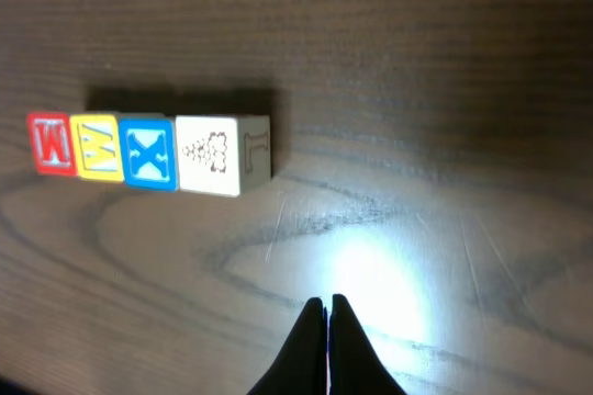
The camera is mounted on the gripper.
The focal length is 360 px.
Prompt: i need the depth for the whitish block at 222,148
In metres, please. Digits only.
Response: 0.140

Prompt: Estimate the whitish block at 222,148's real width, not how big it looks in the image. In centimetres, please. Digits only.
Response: 4.0

